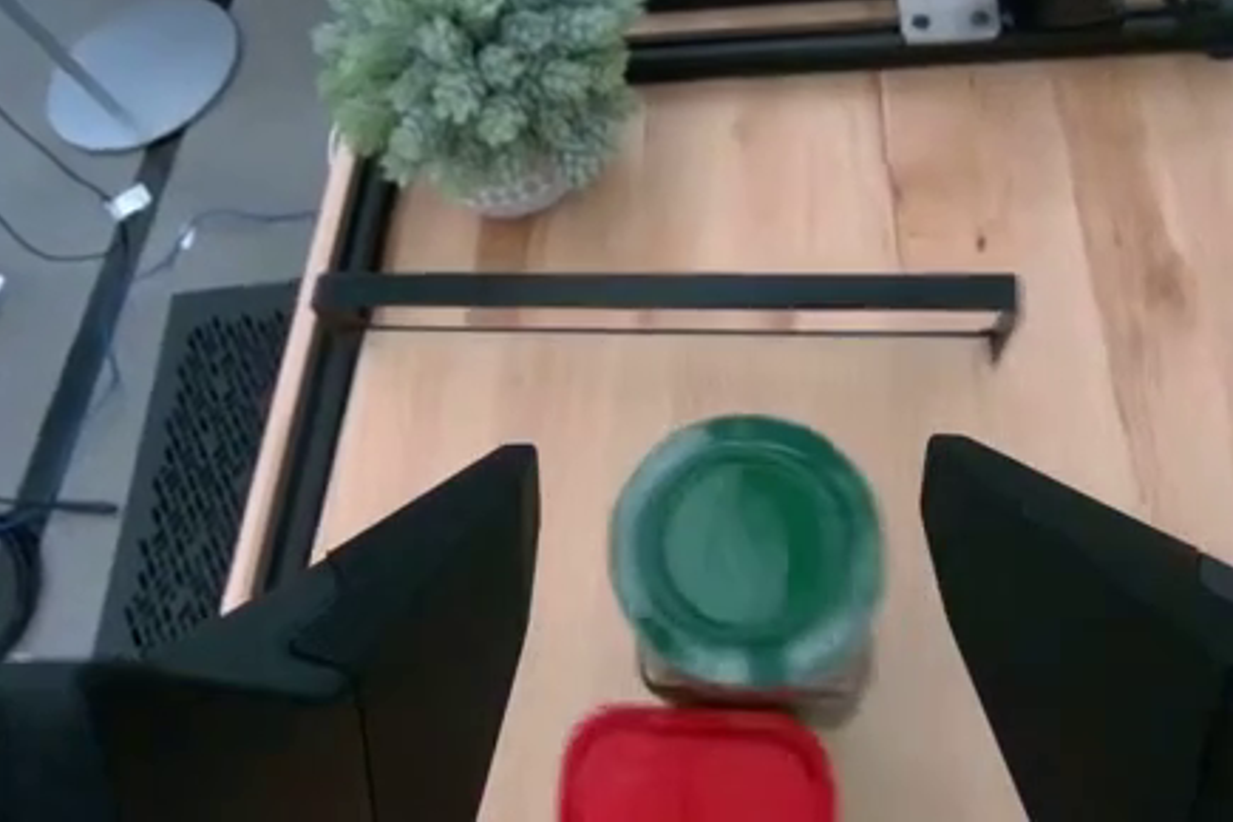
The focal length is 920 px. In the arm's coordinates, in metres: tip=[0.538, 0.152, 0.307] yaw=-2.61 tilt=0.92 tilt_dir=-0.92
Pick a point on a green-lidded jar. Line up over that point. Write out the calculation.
Green-lidded jar: pixel (744, 539)
Going straight down, the gripper lands at: (764, 580)
Gap right in the picture: about -0.003 m
Gap up in the picture: about 0.006 m
Picture right, in the arm's axes = (cos(yaw), sin(yaw)) = (cos(-2.61), sin(-2.61)) = (-0.862, -0.507)
Picture up, in the arm's axes = (-sin(yaw), cos(yaw)) = (0.507, -0.862)
Move = gap right * picture right + gap up * picture up = -0.003 * (-0.862, -0.507) + 0.006 * (0.507, -0.862) = (0.006, -0.004) m
New position = tip + move = (0.538, 0.152) + (0.006, -0.004) = (0.544, 0.148) m
Length of the move = sqrt(0.006^2 + (-0.004)^2) = 0.007 m
Lined up to begin with (within 0.02 m)? 0.007 < 0.02, so yes
